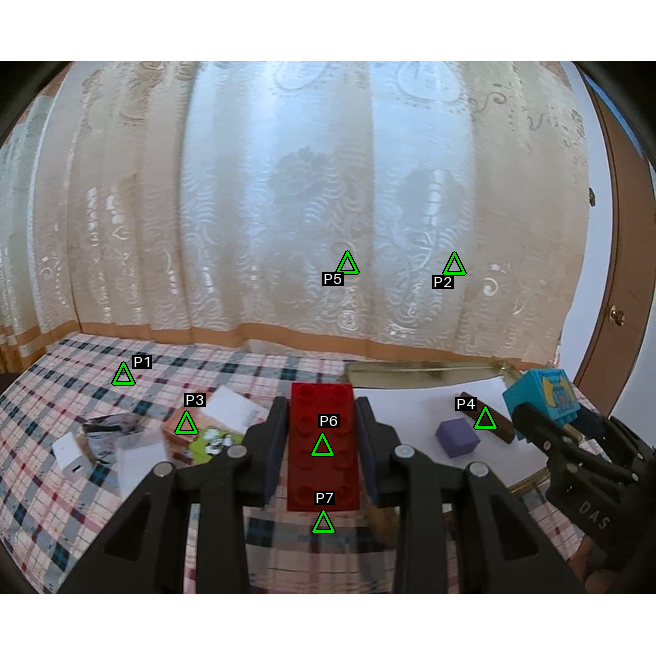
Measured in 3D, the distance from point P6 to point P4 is 26.5 cm.
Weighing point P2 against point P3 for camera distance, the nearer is point P3.
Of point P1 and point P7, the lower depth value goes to point P7.
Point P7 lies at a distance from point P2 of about 34.3 cm.
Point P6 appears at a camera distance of 9.8 cm.
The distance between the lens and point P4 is 25.5 cm.
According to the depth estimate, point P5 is 31.2 cm from the camera.
